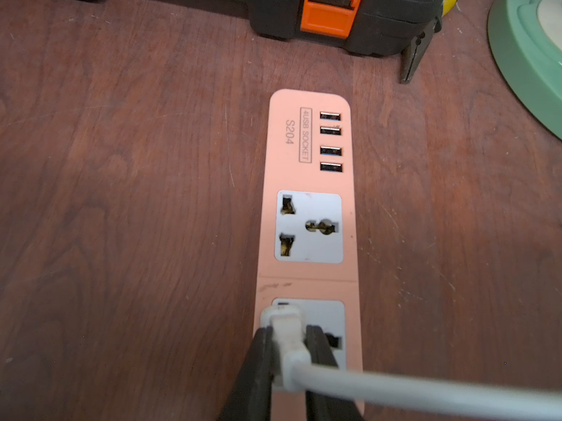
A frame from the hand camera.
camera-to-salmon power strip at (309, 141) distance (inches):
6.7
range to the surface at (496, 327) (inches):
5.8
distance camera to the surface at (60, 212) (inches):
6.0
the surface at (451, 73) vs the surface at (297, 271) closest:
surface at (297, 271)
